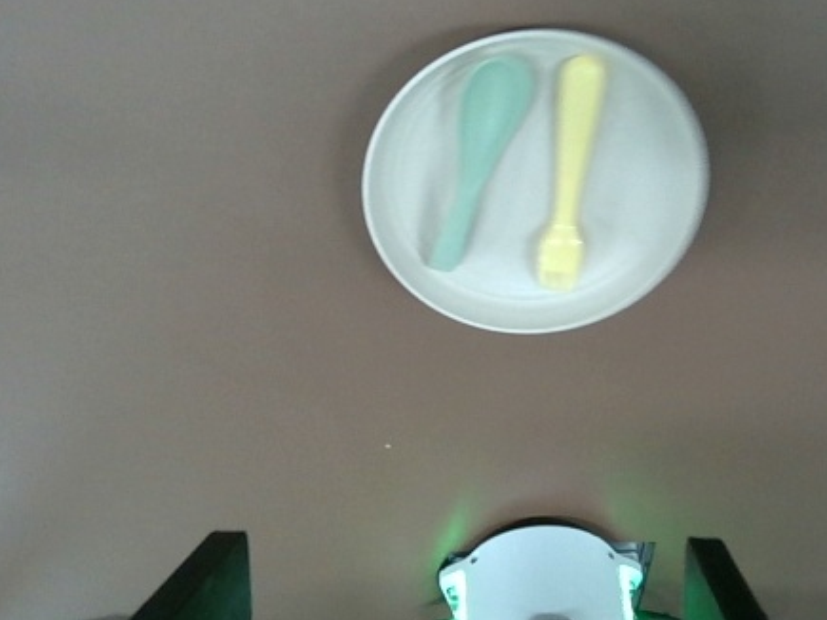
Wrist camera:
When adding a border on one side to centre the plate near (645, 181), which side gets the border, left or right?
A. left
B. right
B
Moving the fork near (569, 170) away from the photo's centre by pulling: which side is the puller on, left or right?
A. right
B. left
A
